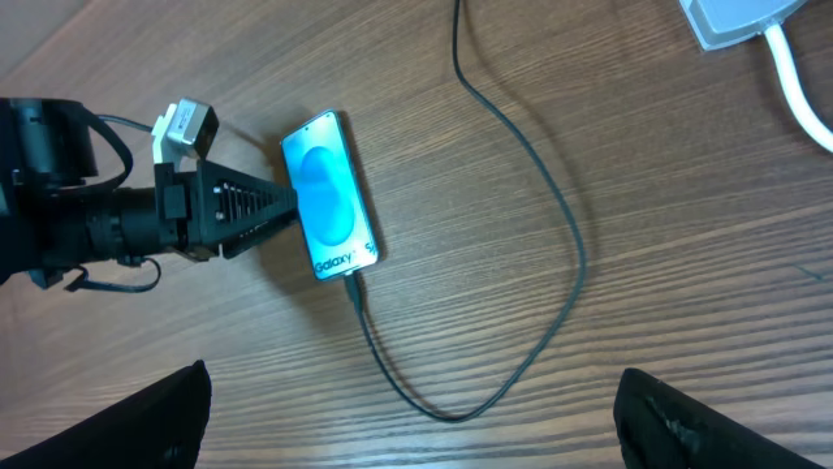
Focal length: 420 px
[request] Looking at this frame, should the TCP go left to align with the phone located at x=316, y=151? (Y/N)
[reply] Y
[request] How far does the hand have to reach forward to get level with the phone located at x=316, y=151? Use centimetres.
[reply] 31 centimetres
